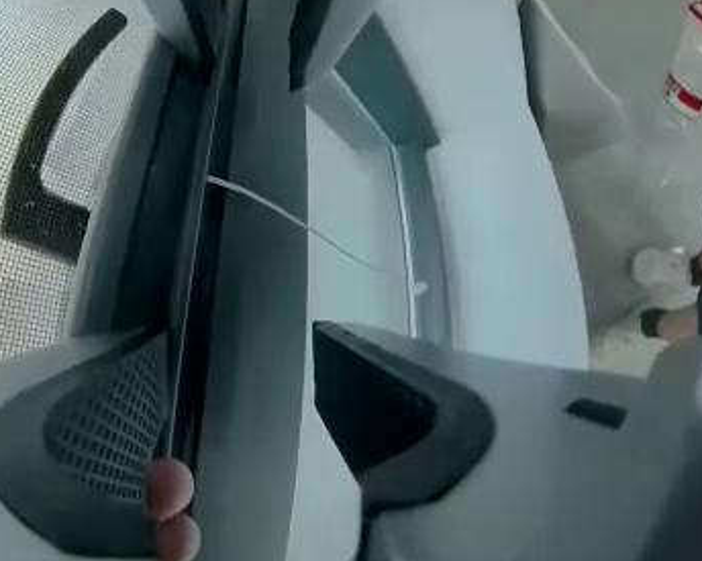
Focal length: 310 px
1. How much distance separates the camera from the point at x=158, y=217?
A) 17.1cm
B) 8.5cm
B
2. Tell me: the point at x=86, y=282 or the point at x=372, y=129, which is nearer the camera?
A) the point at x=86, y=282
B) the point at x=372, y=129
A
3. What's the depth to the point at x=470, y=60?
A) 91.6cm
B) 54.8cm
B
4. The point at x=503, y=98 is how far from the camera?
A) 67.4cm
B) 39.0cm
A
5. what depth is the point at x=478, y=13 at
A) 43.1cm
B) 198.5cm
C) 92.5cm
A
